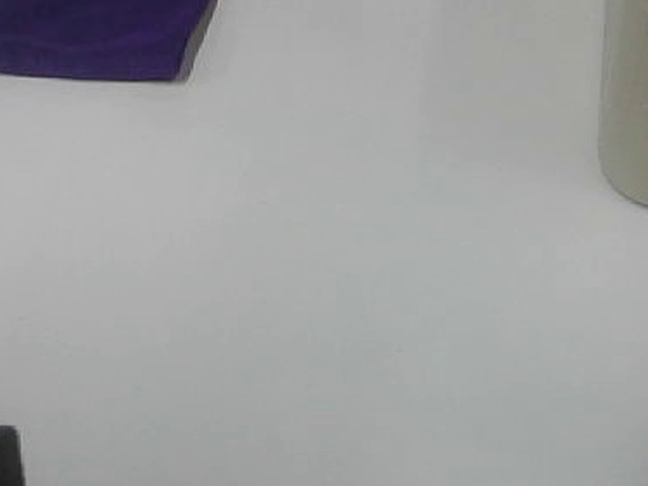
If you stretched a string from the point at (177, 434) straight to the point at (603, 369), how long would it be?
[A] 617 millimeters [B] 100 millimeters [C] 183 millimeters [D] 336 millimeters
C
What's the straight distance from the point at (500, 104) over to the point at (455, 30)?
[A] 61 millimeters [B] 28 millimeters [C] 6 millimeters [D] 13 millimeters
A
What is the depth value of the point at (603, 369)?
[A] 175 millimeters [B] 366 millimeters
B
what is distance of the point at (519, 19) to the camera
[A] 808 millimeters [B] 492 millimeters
B
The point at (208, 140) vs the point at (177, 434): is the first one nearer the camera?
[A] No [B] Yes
A
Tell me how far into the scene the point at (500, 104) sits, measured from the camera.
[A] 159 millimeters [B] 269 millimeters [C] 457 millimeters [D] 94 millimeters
C
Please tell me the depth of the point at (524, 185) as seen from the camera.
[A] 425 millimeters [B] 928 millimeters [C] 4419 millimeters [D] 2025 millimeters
A
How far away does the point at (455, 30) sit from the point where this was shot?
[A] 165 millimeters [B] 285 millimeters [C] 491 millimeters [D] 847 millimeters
C
